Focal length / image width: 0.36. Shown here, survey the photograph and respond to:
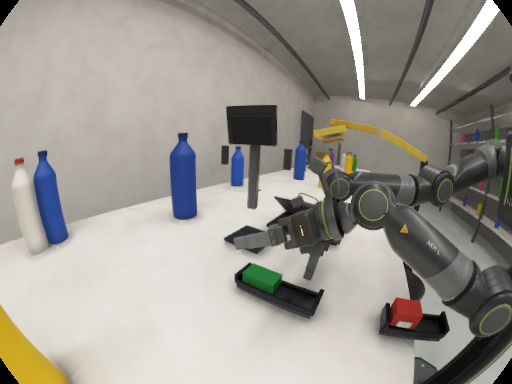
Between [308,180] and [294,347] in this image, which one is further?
[308,180]

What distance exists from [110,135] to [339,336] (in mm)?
1976

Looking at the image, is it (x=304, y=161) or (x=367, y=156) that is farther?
(x=367, y=156)

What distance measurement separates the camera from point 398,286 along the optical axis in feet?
1.13

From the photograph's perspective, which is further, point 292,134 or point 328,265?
point 292,134

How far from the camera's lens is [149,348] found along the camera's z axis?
194 millimetres

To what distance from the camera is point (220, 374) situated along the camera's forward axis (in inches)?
6.97

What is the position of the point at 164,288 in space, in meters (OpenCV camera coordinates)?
(-0.213, 0.224, 0.350)

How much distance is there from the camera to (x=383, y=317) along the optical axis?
0.779 ft

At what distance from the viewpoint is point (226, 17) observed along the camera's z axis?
1.86m

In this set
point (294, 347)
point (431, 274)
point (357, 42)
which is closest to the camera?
point (431, 274)

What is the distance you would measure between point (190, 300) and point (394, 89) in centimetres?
599.8

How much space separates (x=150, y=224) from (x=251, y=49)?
3.36m

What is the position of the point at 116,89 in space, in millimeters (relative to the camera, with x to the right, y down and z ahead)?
(-1302, -957, 1175)

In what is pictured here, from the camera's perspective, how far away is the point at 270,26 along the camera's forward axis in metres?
1.91

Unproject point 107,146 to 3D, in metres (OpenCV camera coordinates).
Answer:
(-1.362, -0.417, 1.263)

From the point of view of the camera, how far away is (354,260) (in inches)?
19.25

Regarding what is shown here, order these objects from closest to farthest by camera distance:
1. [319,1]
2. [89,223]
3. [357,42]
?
[89,223] < [319,1] < [357,42]

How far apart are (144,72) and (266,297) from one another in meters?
2.11

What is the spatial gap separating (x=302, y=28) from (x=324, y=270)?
10.897 feet

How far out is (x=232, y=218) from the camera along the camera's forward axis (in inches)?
30.94

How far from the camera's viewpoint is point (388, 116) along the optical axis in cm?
468.6

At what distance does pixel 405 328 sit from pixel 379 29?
338.3cm
